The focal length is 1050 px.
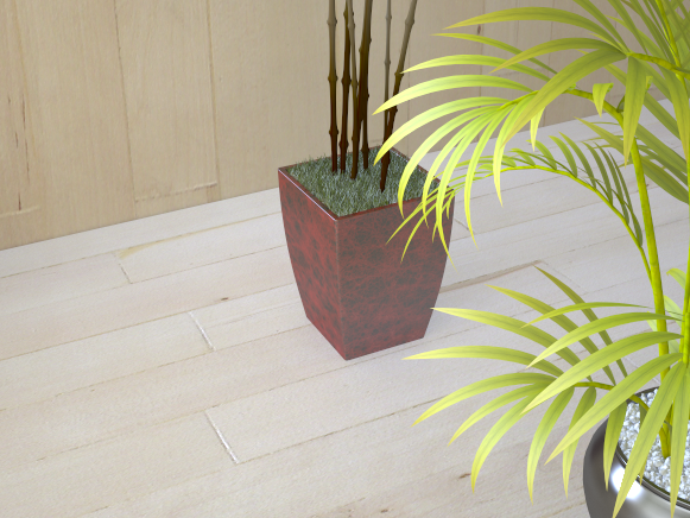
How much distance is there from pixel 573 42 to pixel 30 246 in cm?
148

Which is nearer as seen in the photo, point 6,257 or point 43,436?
point 43,436

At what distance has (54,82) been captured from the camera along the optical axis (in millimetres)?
1865

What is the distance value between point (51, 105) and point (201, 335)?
533mm

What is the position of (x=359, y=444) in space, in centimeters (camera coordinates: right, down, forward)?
(2, 25, 149)

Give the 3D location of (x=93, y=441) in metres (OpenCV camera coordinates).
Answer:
(-0.35, 0.26, 1.49)

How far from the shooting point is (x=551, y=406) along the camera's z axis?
1.05m

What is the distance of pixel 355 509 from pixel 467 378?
1.07ft

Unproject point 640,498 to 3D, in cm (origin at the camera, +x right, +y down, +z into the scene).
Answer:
(30, 24, 113)

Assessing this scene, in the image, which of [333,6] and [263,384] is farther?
[263,384]

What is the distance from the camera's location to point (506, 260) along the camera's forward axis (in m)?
1.93

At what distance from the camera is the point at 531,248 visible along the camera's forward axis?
1.96 metres

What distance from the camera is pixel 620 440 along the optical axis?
1.19 m

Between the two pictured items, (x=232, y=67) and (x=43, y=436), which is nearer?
(x=43, y=436)

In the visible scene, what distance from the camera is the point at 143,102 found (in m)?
1.97

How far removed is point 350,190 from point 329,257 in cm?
11

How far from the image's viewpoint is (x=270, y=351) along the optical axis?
168 cm

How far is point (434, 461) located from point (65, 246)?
2.87 ft

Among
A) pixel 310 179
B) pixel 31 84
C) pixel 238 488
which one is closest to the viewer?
pixel 238 488

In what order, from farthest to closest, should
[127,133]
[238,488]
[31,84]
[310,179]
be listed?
[127,133]
[31,84]
[310,179]
[238,488]

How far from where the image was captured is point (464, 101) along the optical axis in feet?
3.07

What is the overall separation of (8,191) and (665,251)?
121 cm

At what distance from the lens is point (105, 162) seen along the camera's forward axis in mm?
1986
